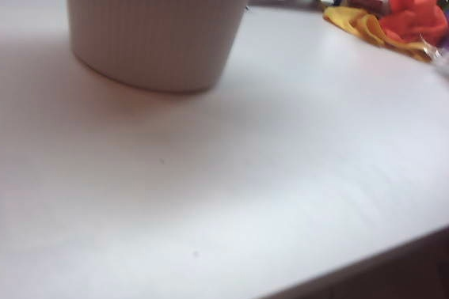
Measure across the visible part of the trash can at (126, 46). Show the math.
Real size ≈ 18.1 cm
Edges: (70, 46), (231, 46)
Size in the image = 231 - 70 = 161 px
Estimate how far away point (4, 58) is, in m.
0.38
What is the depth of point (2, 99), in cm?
32.7
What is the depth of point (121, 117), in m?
0.35
